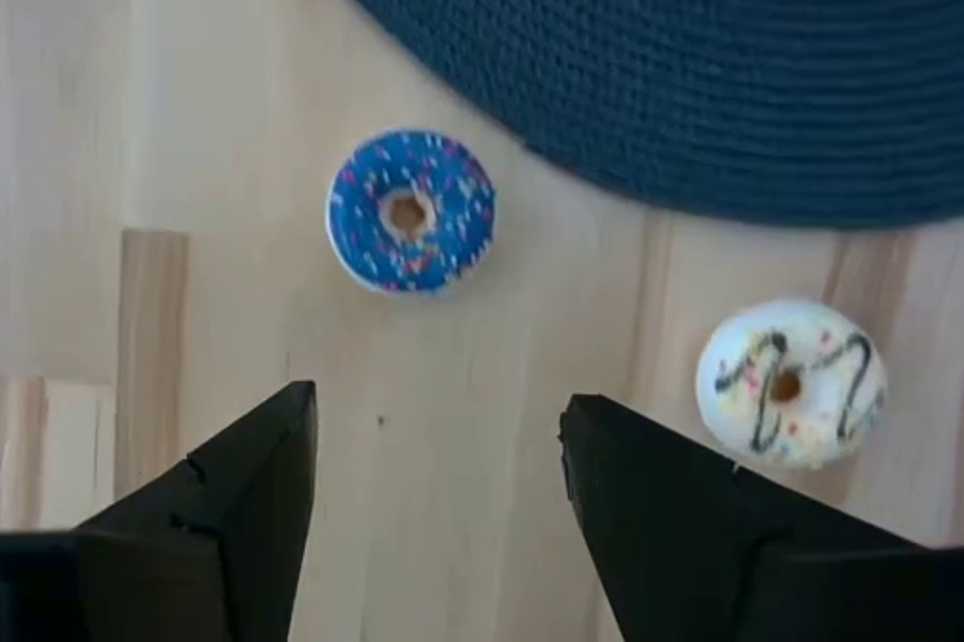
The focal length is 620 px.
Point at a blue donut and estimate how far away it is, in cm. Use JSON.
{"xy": [412, 193], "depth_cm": 17.2}
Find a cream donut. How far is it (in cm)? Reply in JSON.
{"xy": [789, 387], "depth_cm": 17.4}
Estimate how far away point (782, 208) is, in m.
0.18
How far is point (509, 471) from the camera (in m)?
0.20
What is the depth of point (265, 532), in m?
0.07
